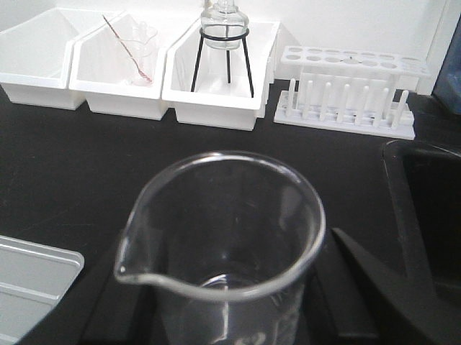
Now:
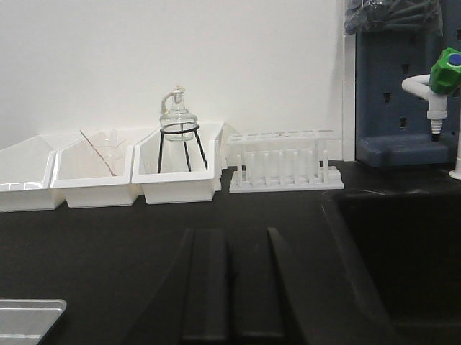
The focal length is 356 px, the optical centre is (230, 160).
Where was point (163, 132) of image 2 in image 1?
[203, 35]
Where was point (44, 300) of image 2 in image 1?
[59, 250]
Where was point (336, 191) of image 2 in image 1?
[403, 142]
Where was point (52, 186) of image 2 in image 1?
[70, 87]
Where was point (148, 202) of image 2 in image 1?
[178, 120]
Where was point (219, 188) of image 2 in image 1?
[262, 115]
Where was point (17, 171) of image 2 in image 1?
[33, 54]
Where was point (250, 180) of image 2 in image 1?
[301, 107]
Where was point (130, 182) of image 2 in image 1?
[160, 98]
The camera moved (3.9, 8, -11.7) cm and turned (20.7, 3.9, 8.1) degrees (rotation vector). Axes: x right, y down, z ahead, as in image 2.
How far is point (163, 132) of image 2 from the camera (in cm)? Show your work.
Match in image 1: (203, 35)
Lens distortion: small
Corrected for the turn = (203, 35) rotated by (-20.7, -3.9, -8.1) degrees = (173, 174)
Disparity in y = 174 - 132 = 42 px
Pixels from centre = 174 - 160 = 14 px
Depth = (focal length * move down - pixels from centre * move ahead) / disparity = (356 * 8 - 14 * (-11.7)) / 42 = (2848 - (-163.8)) / 42 = 3011.8 / 42 = 71.7 cm
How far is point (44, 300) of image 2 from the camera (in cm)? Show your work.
Match in image 1: (59, 250)
Lens distortion: small
Corrected for the turn = (59, 250) rotated by (-20.7, -3.9, -8.1) degrees = (18, 449)
Disparity in y = 449 - 300 = 149 px
Pixels from centre = 449 - 160 = 289 px
Depth = (focal length * move down - pixels from centre * move ahead) / disparity = (356 * 8 - 289 * (-11.7)) / 149 = (2848 - (-3381.3)) / 149 = 6229.3 / 149 = 41.8 cm
